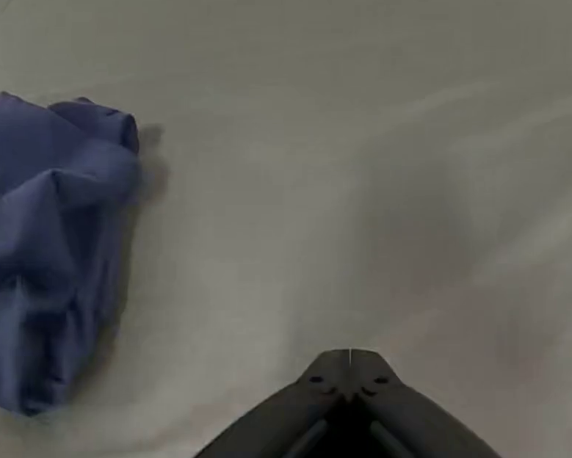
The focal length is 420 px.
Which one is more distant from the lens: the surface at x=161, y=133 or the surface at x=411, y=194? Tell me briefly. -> The surface at x=161, y=133.
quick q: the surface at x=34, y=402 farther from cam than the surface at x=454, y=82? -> no
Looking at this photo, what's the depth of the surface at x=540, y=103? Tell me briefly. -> 20.2 centimeters from the camera.
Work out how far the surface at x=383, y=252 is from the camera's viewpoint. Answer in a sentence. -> It's 17.9 centimeters away.
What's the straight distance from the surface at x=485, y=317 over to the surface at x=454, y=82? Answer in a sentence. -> I get 14.0 centimeters.
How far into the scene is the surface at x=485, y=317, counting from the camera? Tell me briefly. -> 15.8 centimeters.
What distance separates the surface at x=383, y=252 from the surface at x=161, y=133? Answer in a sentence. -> I'd say 14.5 centimeters.
